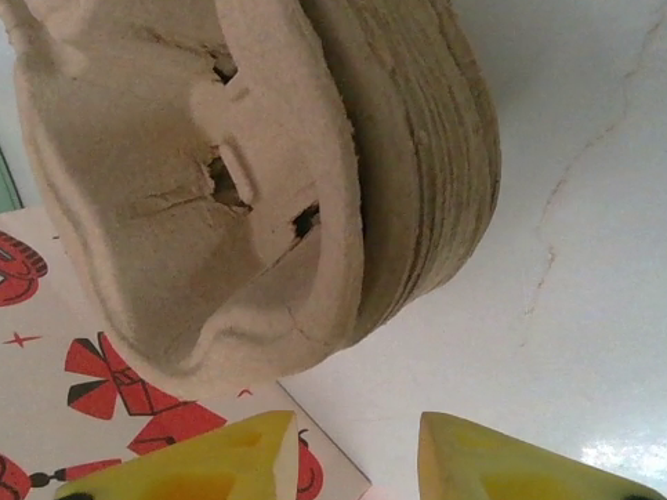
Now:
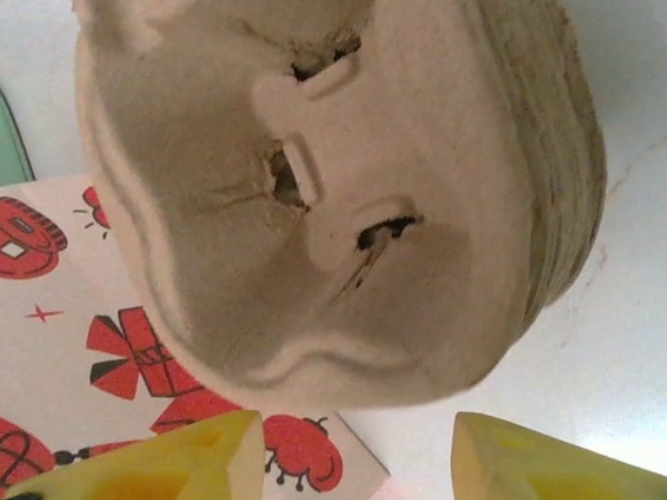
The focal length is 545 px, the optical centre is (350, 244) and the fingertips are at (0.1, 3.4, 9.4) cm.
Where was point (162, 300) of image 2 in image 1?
[107, 304]
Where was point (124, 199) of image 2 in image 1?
[66, 210]
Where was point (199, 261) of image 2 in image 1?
[140, 263]
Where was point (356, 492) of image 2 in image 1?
out of view
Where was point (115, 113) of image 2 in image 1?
[55, 133]
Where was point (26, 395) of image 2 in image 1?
[3, 420]
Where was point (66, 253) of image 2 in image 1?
[47, 279]
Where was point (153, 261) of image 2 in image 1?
[96, 266]
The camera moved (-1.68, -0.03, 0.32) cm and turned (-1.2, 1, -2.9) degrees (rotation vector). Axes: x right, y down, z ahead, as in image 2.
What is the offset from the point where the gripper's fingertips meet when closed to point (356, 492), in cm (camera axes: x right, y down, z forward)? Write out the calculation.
Same point in image 1: out of view, so can't triangulate
Depth by eye ≈ 21.7 cm
Right of the camera = (x - centre x) * depth / focal length = (356 - 350) * 21.7 / 545 = 0.2 cm
Down from the camera = (y - centre y) * depth / focal length = (492 - 244) * 21.7 / 545 = 9.9 cm
Offset = (right, down, depth) - fingertips = (0.2, 9.9, 21.7) - (0.1, 3.4, 9.4) = (0.1, 6.5, 12.3) cm
Would closing now pinch that exact spot? no
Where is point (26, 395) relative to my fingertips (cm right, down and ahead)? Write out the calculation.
Same point in image 1: (3, 420)
Lens distortion: small
Without the rotation = (3, 420) rotated by (1.2, -1, 2.9) degrees = (-17, 391)
Shift in x = -17 - 26 = -43 px
Pixels from centre = -17 - 350 = -367 px
Depth = (focal length * move right - pixels from centre * move ahead) / shift = (545 * (-1.68) - (-367) * 0.32) / (-43) = (-915.6 - (-117.44)) / (-43) = -798.16 / (-43) = 18.6 cm
Right of the camera = (x - centre x) * depth / focal length = (26 - 350) * 18.6 / 545 = -11.1 cm
Down from the camera = (y - centre y) * depth / focal length = (395 - 244) * 18.6 / 545 = 5.2 cm
Offset = (right, down, depth) - fingertips = (-11.1, 5.2, 18.6) - (0.1, 3.4, 9.4) = (-11.2, 1.8, 9.2) cm
Would closing now pinch that exact spot? no
